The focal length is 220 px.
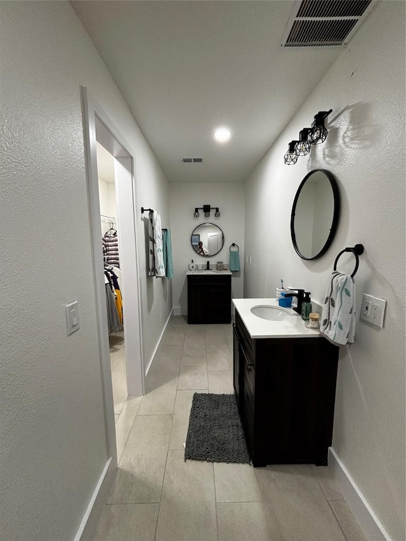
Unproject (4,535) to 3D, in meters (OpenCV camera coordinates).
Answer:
(-0.56, 0.75, 0.61)

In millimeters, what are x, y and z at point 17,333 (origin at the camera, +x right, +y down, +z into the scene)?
(-578, 198, 673)

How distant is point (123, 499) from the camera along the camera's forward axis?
1.23 m

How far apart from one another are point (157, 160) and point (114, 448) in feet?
9.70

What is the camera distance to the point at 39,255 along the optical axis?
765 millimetres

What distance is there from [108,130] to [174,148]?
129 cm

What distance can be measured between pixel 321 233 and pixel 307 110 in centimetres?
96

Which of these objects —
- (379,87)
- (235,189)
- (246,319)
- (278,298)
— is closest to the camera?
(379,87)

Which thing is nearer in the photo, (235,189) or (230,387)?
(230,387)

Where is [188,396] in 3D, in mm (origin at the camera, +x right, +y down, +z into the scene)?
(-141, 1192, 2049)

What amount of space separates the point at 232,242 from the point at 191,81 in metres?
2.86

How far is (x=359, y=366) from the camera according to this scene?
1149 mm

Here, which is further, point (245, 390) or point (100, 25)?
point (245, 390)

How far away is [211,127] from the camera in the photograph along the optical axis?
203cm

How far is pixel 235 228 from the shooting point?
4098mm

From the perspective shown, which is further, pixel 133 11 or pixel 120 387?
pixel 120 387

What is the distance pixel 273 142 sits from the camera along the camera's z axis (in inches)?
92.9

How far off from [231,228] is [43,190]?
11.6 ft

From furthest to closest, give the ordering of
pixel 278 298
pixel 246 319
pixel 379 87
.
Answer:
pixel 278 298 → pixel 246 319 → pixel 379 87

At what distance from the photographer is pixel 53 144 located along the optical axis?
33.2 inches

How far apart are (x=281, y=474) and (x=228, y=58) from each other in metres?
2.56

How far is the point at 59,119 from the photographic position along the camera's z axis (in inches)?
34.7

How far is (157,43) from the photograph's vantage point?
1178 mm
